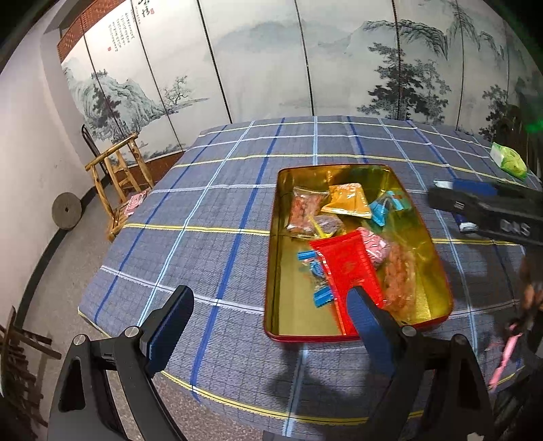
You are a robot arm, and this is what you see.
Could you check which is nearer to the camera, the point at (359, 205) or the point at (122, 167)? the point at (359, 205)
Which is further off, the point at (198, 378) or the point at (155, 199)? the point at (155, 199)
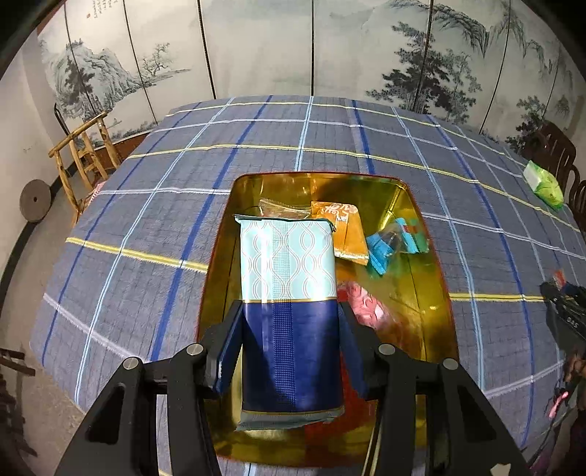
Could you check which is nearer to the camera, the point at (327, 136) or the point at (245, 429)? the point at (245, 429)
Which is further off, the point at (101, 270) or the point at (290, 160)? the point at (290, 160)
